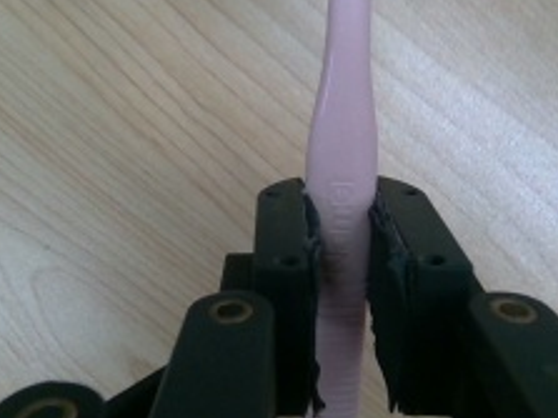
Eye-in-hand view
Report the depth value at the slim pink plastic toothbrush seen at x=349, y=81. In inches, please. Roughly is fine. 3in
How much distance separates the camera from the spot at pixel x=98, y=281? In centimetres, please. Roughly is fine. 18cm
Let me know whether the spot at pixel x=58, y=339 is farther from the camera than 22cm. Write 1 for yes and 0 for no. 0
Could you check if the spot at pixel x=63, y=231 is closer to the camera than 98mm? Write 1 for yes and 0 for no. 0
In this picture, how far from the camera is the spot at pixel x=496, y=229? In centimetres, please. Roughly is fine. 16cm
